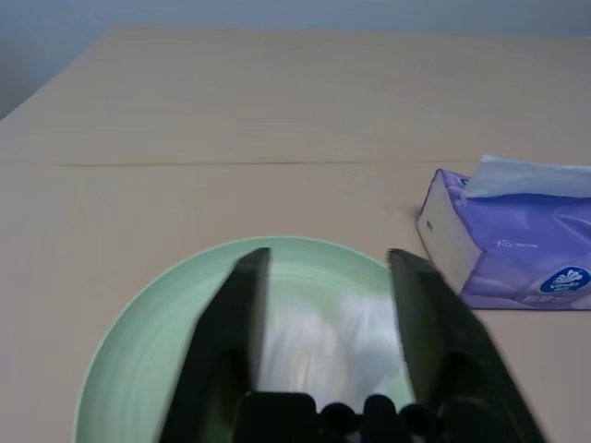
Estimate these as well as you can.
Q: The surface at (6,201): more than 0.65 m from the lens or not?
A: Nope.
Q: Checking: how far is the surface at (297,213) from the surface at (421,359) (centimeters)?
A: About 24.1 cm.
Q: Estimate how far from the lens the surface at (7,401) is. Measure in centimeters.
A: About 18.9 cm.
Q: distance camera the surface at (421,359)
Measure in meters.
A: About 0.084 m.
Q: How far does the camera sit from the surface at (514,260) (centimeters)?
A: About 21.5 cm.
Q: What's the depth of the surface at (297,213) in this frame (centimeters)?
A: About 32.0 cm.
